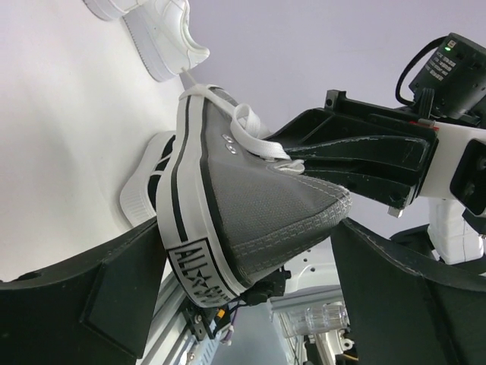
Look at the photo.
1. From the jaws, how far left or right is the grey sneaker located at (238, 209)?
4 mm to the left
